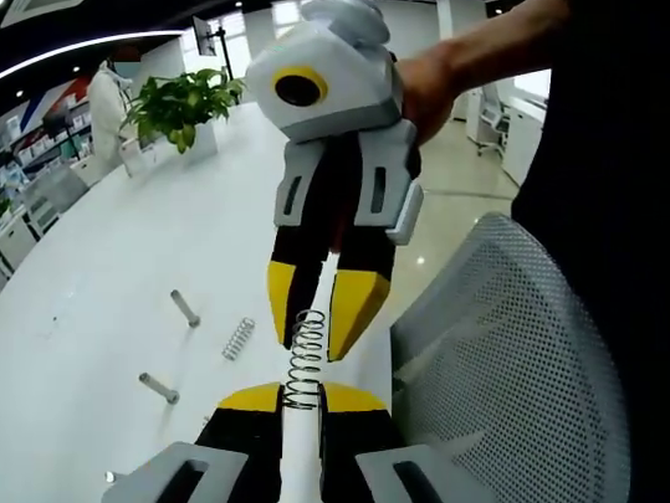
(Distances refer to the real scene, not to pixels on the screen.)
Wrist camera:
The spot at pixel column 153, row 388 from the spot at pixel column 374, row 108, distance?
28.6 cm.

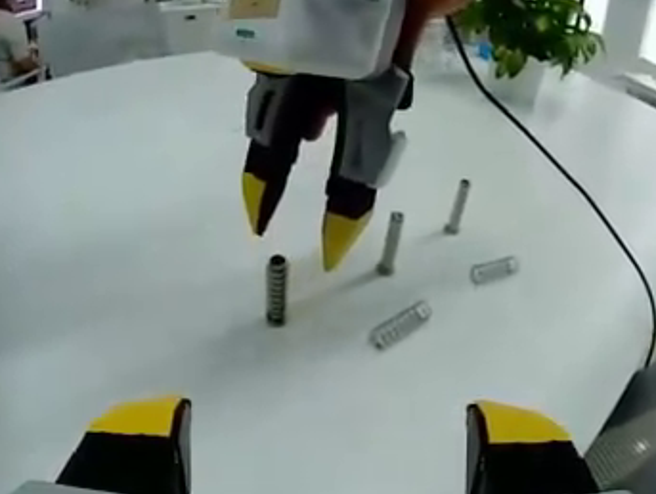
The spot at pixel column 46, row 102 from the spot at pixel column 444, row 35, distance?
103.6 cm.

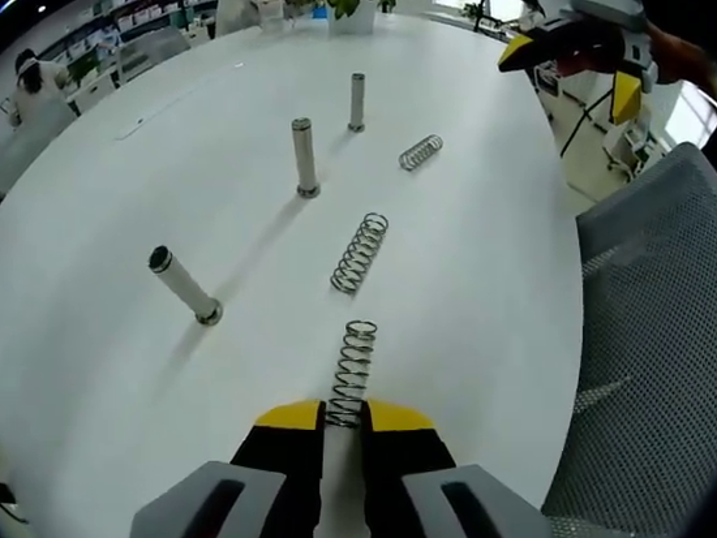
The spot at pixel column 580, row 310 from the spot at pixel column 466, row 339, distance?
10.7 cm.

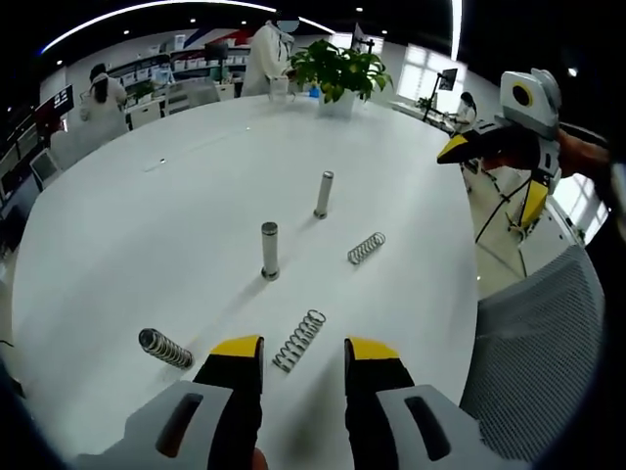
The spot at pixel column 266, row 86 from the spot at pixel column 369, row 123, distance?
93.6 cm.

